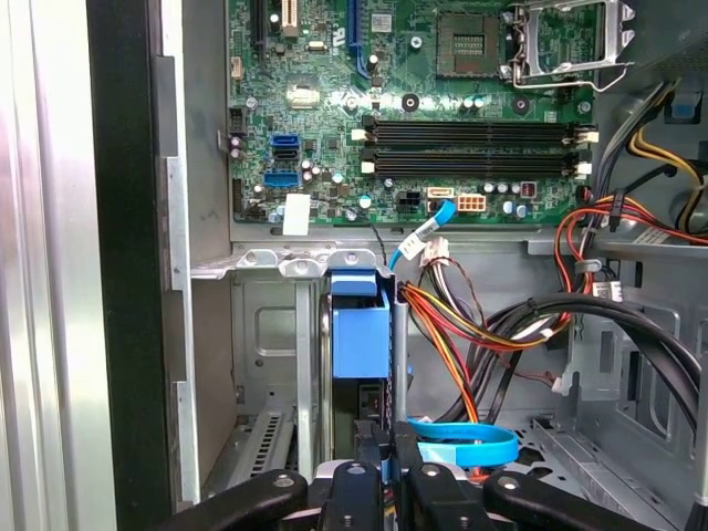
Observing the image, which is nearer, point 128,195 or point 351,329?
point 128,195

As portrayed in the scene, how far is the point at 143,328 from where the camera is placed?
0.142 meters

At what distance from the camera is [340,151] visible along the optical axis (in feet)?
0.952

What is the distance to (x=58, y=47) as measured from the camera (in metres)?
0.295

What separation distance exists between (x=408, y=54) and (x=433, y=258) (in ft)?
0.444

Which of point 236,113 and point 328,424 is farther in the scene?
point 236,113

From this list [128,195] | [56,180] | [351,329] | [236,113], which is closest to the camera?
[128,195]

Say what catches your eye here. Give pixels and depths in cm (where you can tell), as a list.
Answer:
- blue flat cable [487,450]
- disk [361,333]: 16.1 cm

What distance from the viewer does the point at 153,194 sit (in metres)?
0.138

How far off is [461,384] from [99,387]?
26.1cm

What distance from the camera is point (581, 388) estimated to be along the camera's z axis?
26.9 centimetres

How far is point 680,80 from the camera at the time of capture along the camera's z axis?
0.905 ft

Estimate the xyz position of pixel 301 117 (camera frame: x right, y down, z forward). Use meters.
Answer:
(-0.035, -0.101, 0.288)

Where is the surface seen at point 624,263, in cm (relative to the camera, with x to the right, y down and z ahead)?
(16.6, -0.5, 26.6)

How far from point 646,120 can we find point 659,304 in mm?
124

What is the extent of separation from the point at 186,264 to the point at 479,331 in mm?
164

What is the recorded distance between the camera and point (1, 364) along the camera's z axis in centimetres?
31.5

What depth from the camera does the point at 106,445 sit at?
0.325 metres
